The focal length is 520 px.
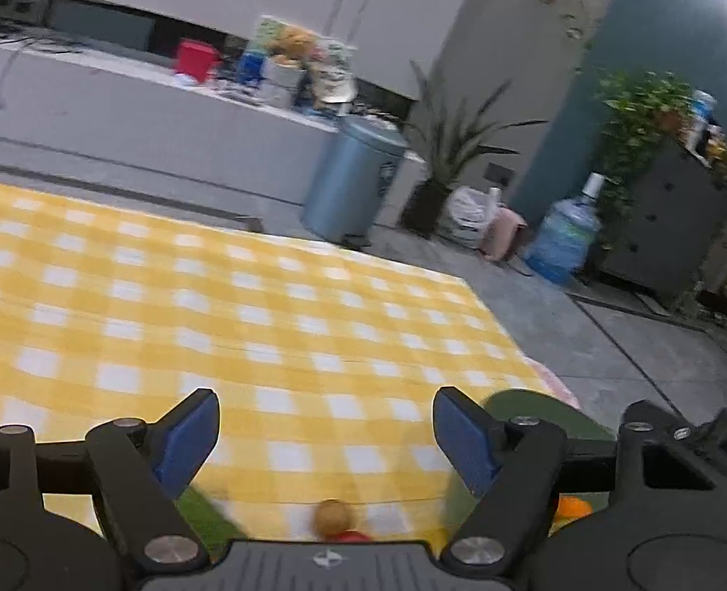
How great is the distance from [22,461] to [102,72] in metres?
1.622

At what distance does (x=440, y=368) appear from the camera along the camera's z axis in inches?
21.37

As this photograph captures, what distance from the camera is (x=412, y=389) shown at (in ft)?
1.599

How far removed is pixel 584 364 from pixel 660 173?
4.431ft

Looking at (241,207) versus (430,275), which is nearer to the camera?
(430,275)

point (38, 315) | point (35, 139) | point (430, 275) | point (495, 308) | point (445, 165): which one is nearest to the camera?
point (38, 315)

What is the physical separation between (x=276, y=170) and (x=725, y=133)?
10.245 ft

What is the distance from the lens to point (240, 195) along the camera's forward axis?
1.736 m

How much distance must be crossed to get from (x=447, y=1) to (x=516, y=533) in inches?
85.54

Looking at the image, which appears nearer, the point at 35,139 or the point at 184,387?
the point at 184,387

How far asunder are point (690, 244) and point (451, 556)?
351.6 centimetres

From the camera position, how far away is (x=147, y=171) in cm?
157.8

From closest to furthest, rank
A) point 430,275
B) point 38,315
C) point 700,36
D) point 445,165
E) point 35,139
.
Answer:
point 38,315 → point 430,275 → point 35,139 → point 445,165 → point 700,36

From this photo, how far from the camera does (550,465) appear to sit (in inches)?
3.33

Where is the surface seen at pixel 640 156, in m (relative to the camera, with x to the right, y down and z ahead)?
(1.460, -0.706, 2.395)

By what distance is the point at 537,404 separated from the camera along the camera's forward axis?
41.3 cm

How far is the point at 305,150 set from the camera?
173.2cm

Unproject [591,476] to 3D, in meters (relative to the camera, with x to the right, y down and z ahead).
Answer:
(0.045, 0.036, 0.092)

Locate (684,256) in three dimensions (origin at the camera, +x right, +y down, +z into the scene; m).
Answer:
(2.069, -0.229, 2.909)

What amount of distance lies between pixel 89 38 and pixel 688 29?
3.022 metres

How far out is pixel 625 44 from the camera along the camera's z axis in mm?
2224

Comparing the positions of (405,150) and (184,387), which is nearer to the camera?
(184,387)

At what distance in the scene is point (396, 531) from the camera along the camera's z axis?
0.336 metres
